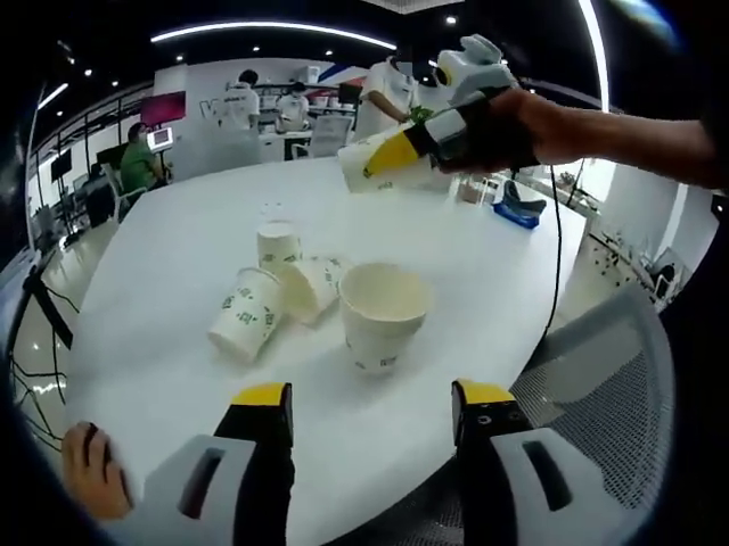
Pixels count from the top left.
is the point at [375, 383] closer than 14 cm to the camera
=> No.
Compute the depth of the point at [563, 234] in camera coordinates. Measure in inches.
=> 28.0 in.
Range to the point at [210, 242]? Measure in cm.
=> 39.6 cm.
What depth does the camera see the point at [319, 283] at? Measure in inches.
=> 9.9 in.
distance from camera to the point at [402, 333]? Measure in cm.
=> 17.7 cm.
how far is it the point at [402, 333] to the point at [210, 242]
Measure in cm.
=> 41.6 cm.
